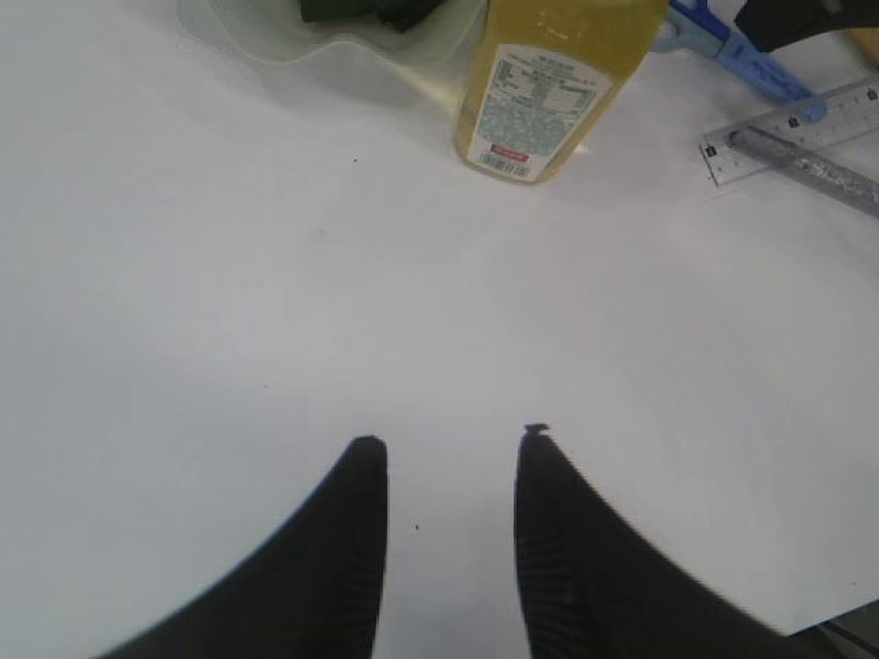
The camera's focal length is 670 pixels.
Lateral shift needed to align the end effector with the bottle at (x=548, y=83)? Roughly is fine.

Roughly 4cm to the right for the bottle at (x=548, y=83).

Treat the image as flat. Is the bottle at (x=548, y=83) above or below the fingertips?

In the image, the bottle at (x=548, y=83) is above the fingertips.

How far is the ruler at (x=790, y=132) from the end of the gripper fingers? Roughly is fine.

Around 34cm to the ruler at (x=790, y=132).

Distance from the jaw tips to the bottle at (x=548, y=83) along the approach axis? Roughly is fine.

16cm more.

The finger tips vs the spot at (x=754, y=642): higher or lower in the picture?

The finger tips are higher in the picture.

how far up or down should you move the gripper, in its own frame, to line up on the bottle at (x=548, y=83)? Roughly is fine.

Roughly 6cm up.

